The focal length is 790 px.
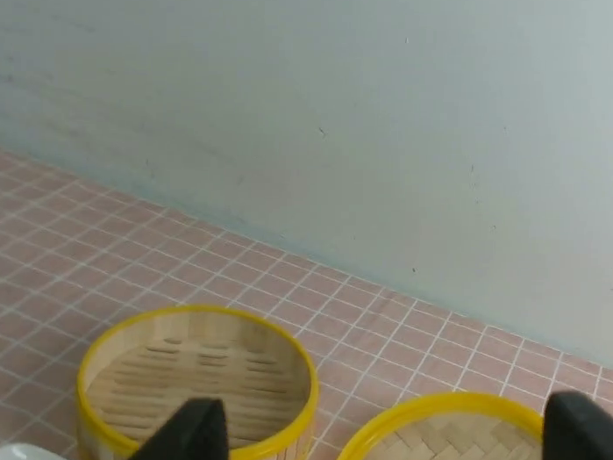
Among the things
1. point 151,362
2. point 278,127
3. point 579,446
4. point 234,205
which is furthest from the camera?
point 234,205

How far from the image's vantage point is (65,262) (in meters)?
1.037

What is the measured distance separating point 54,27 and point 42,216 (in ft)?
0.871

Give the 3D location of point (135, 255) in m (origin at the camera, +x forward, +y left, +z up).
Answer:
(1.066, 0.225, -0.034)

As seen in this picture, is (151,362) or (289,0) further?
(289,0)

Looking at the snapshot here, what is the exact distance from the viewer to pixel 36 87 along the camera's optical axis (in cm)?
121.8

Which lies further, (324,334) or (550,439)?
(324,334)

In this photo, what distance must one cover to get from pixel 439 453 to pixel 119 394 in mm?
314

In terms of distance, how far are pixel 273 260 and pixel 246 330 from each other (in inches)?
9.55

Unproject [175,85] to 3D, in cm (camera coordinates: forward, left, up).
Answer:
(108.2, 17.4, 19.3)

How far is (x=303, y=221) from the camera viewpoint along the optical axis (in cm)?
107.1

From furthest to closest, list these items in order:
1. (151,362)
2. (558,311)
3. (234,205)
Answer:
(234,205) → (558,311) → (151,362)

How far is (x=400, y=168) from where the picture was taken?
96.5cm

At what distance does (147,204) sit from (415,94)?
47.4cm

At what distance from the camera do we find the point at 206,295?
100.0 cm

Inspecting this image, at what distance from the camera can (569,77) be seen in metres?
0.822

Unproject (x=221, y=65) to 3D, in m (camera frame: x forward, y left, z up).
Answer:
(1.031, 0.108, 0.210)

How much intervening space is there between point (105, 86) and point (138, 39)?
102 millimetres

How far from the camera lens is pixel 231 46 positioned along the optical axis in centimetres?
101.2

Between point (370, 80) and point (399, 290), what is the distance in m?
0.279

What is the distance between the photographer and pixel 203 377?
2.681 feet

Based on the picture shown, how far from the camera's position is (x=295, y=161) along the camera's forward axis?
1036 mm

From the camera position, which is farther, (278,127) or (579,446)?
(278,127)
